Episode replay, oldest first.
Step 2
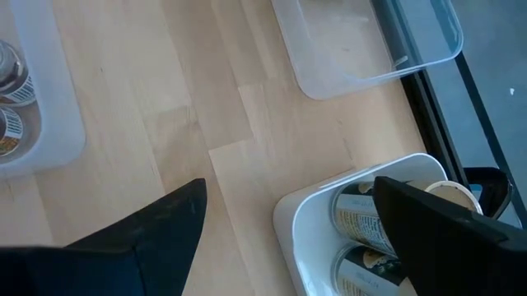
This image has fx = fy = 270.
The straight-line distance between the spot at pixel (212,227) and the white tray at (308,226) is 94mm.
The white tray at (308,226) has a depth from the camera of 263mm.
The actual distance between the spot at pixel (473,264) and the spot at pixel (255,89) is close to 236mm.
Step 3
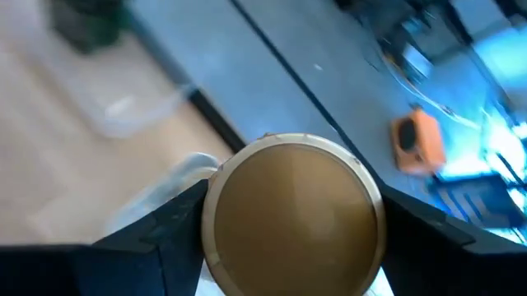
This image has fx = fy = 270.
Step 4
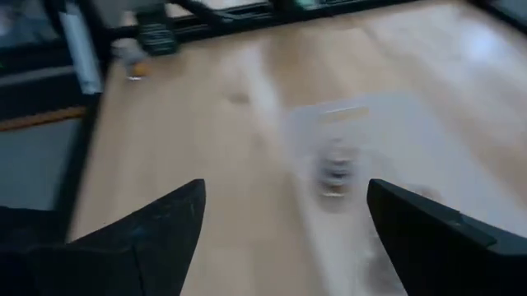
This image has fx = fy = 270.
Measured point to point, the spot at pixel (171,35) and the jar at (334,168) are 376mm apart.
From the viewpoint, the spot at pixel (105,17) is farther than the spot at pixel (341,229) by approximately 208mm.
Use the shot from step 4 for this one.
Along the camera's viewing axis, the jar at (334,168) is 278mm out.
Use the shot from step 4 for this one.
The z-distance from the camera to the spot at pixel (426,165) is 311mm.
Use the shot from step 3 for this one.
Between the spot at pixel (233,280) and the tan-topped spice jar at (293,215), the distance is 26mm.
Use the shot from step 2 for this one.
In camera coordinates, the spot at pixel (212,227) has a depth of 247mm.
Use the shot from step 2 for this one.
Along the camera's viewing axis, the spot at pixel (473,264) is 62mm out.
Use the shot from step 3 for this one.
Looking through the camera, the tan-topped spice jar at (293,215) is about 84mm away.
